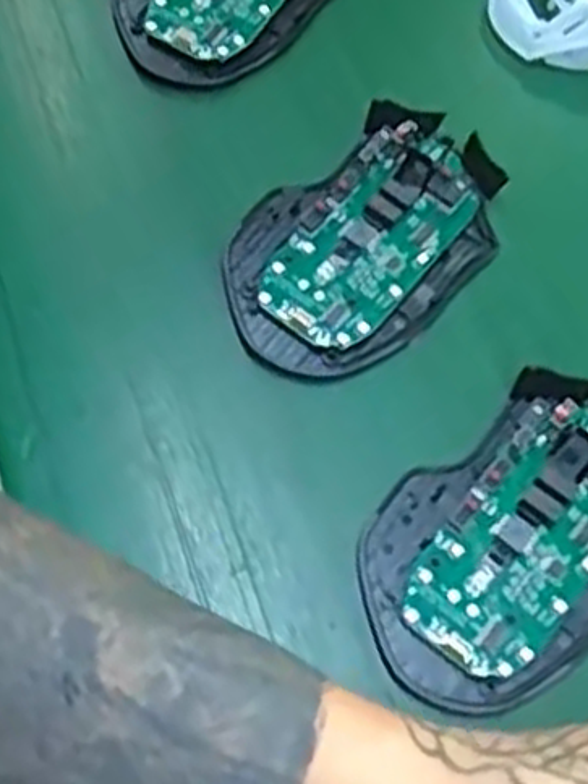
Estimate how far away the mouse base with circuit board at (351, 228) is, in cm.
38.9
